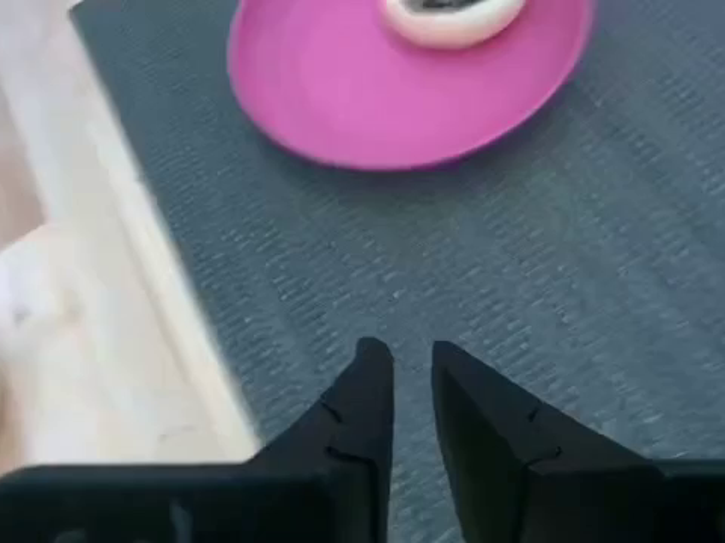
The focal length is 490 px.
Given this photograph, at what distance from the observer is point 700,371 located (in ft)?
0.671

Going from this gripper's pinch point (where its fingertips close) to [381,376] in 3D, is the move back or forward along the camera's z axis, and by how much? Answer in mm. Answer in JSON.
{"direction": "back", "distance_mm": 21}

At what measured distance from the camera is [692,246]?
0.728 ft

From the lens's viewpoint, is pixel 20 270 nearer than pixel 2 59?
Yes

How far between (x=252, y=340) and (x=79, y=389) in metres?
0.099

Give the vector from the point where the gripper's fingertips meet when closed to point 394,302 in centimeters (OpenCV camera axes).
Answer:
(0.5, -0.4, 13.1)

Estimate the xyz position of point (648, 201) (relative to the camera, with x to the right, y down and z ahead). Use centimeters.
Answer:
(13.6, -3.3, 23.3)

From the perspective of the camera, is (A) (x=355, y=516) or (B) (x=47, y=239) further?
(B) (x=47, y=239)

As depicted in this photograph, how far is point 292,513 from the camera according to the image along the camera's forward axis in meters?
0.037

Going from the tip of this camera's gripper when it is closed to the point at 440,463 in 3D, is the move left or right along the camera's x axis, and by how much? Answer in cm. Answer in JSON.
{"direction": "right", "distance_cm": 2.3}

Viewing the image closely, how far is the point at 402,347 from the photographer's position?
23.2 cm

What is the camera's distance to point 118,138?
31.2 cm

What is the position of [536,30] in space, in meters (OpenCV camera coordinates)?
(0.094, -0.129, 0.264)

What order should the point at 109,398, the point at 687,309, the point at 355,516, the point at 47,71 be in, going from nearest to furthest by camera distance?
the point at 355,516 < the point at 687,309 < the point at 109,398 < the point at 47,71

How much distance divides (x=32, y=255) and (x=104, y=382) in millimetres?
100

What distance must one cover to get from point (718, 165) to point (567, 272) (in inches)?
3.54

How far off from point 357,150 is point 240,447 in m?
0.160

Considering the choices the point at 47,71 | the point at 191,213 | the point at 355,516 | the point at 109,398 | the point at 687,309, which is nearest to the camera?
the point at 355,516

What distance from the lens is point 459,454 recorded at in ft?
0.277

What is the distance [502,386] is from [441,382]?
14mm

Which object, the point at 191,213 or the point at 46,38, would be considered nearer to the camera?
the point at 191,213

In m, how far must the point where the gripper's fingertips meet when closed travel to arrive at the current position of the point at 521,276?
0.140

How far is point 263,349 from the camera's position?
24.5 cm

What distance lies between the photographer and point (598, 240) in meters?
0.231

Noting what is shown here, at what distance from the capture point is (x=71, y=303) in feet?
0.908

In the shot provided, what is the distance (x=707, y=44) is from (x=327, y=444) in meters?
0.300

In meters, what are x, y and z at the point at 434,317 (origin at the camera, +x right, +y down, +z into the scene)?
(0.034, 0.022, 0.234)
